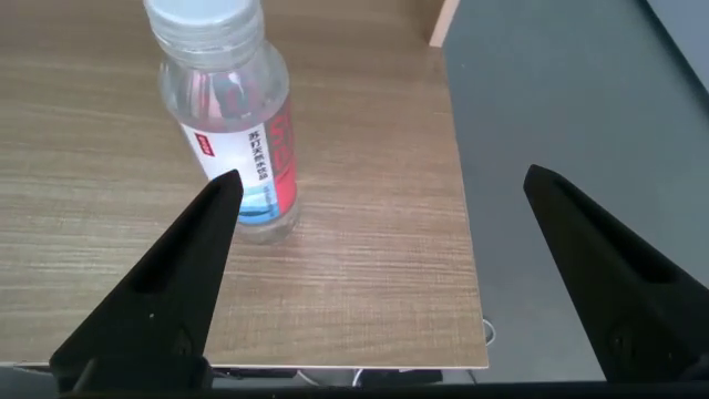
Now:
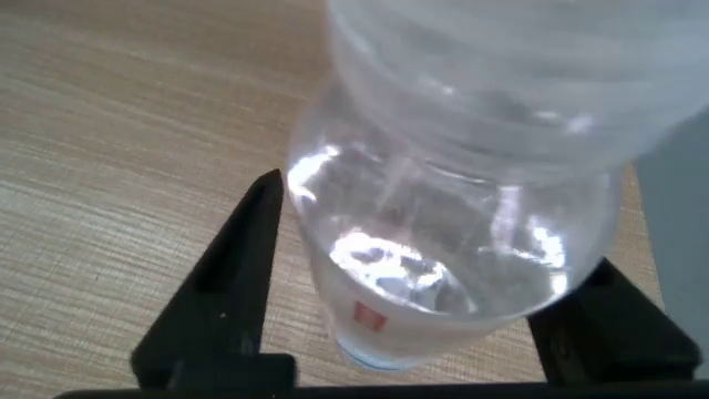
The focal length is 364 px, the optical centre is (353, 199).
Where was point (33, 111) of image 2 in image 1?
out of view
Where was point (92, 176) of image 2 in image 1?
[39, 160]
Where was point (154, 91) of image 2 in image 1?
[72, 92]
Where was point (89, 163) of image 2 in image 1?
[34, 152]
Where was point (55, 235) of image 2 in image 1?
[22, 204]
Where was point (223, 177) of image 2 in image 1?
[139, 144]
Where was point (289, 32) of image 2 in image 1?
hidden
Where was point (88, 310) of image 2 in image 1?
[59, 246]
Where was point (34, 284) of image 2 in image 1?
[16, 236]
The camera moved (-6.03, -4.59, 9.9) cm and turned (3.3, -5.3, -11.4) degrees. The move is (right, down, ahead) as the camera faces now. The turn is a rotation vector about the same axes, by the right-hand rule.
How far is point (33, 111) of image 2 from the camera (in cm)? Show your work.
Same point in image 1: out of view, so can't triangulate
Depth ≈ 21.9 cm
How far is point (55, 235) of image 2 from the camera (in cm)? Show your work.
Same point in image 1: (22, 204)
Lens distortion: small
With the camera's turn undone = (22, 204) rotated by (-3.3, 5.3, 11.4) degrees = (82, 166)
Parallax in y = 166 - 235 = -69 px
Pixels from centre = 166 - 199 = -33 px
Depth = (focal length * move down - pixels from centre * move ahead) / parallax = (364 * (-4.59) - (-33) * 9.9) / (-69) = (-1670.76 - (-326.7)) / (-69) = -1344.06 / (-69) = 19.5 cm
